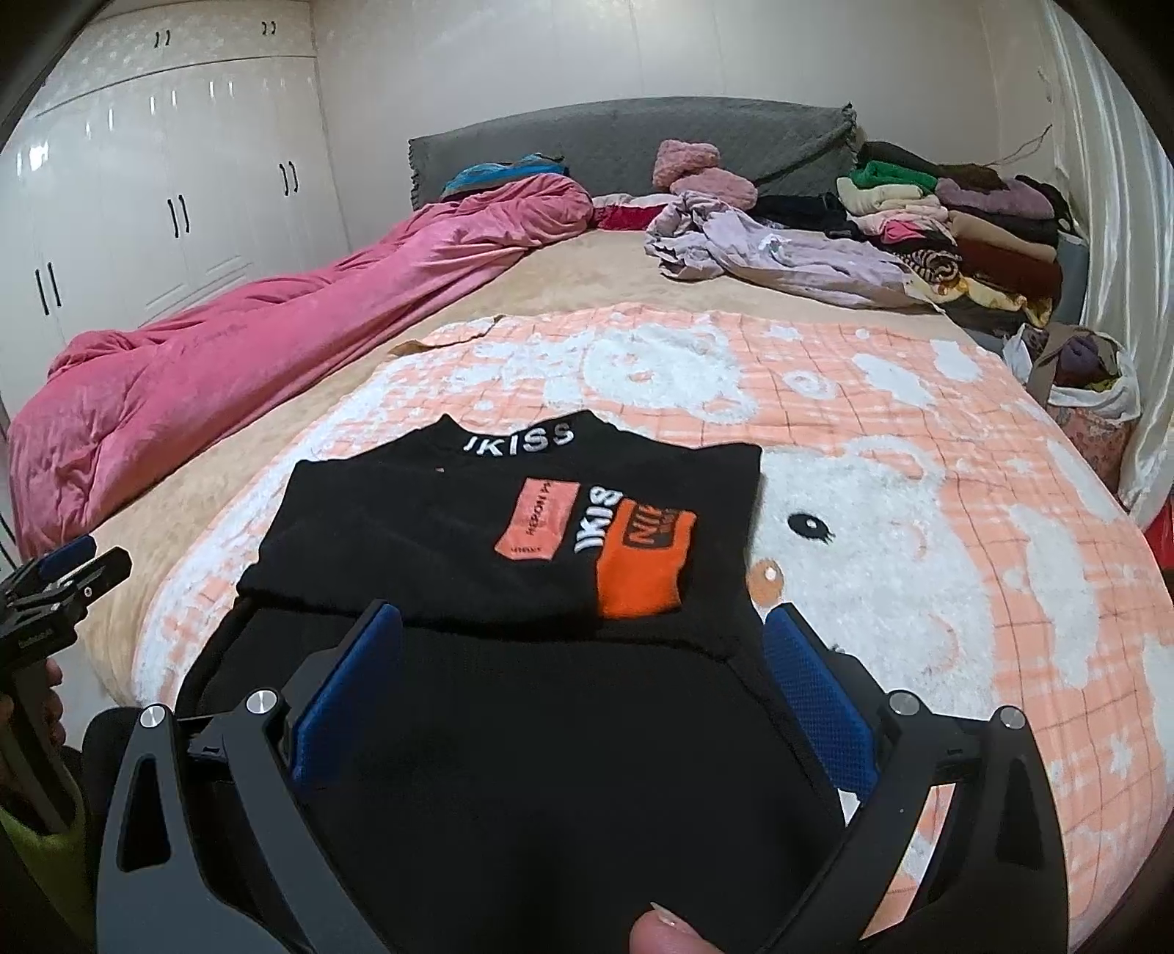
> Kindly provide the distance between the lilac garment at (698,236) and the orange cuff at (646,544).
About 88.1 cm
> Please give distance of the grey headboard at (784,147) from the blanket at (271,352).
About 197.8 cm
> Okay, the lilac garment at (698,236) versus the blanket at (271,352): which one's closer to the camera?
The blanket
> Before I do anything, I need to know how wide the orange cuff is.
About 4.8 cm
